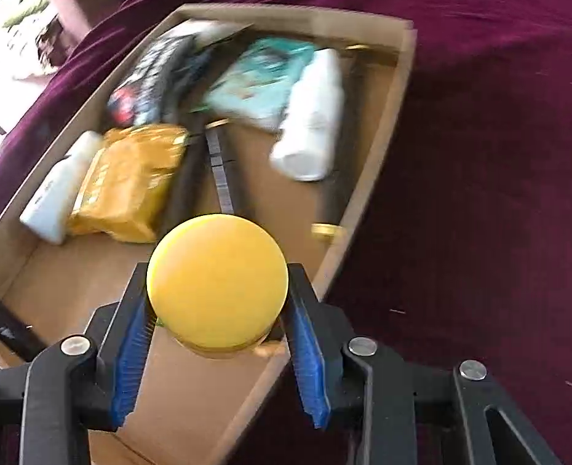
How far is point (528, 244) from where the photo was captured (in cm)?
17.3

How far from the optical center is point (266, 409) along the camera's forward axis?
0.164m

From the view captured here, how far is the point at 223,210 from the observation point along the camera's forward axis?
0.195 metres

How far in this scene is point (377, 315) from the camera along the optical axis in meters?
0.176

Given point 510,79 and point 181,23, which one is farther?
point 181,23

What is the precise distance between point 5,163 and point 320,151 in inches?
10.81

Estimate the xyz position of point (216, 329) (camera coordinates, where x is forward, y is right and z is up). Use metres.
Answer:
(0.100, -0.018, -0.026)

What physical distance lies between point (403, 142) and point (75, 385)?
0.205 metres

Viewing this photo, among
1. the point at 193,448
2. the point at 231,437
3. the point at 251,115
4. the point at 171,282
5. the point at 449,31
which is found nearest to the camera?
the point at 171,282

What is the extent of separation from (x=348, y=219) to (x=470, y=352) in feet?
0.289

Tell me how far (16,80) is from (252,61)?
218.5 cm

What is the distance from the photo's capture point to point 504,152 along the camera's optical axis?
0.649ft

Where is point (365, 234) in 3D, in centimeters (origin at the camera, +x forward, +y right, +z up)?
(19.5, 4.1, -0.1)

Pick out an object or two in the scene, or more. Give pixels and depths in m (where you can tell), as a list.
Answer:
- yellow round-capped jar (217, 280): 0.102 m
- box (383, 120)

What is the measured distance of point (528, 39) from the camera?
22.9cm

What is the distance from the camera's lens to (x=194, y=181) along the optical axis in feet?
0.692

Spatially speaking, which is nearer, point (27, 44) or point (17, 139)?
point (17, 139)

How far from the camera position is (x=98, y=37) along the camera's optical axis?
12.87 inches
